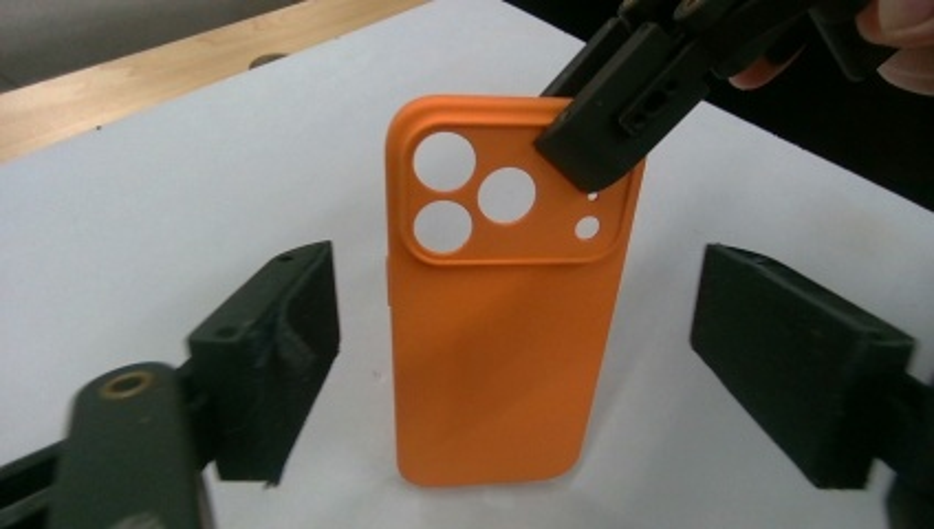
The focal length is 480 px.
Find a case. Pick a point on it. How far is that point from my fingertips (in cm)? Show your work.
Where the fingertips would meet: pixel (509, 272), depth: about 11.2 cm
Case: pixel (501, 298), depth: about 15.1 cm
Ahead = object depth - fingertip depth = 15.1 - 11.2 = 3.9 cm
Right of the fingertips: about 0.1 cm
Down from the fingertips: about 0.9 cm
Total distance = sqrt(ahead^2 + right^2 + down^2) = sqrt(3.9^2 + 0.1^2 + 0.9^2) = 4.0 cm
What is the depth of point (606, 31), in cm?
13.3
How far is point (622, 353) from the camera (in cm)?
26.2
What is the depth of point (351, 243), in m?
0.280
